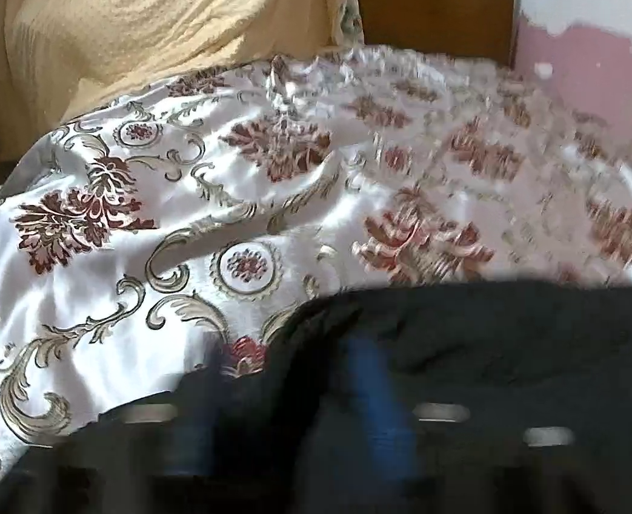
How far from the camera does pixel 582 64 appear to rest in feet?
3.086

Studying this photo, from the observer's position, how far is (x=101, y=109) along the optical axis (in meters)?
0.518

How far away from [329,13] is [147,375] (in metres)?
1.296

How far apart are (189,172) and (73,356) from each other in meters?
0.264

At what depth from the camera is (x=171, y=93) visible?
23.23 inches

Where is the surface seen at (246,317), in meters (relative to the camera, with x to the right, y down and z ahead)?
(-0.054, 0.048, 0.287)

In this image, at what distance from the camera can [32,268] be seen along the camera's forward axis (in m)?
0.256

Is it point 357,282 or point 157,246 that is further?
point 357,282

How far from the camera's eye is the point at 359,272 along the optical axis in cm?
35.4

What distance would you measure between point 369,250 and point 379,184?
12.2 centimetres

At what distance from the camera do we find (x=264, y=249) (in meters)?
0.347

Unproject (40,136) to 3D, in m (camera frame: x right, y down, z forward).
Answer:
(-0.741, -0.322, 0.768)

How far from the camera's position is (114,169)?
359mm

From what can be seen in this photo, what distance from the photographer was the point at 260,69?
79.4 cm

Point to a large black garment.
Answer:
(543, 371)

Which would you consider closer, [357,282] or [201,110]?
[357,282]

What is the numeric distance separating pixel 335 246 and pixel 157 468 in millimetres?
319

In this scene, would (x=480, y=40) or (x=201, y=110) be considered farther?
(x=480, y=40)
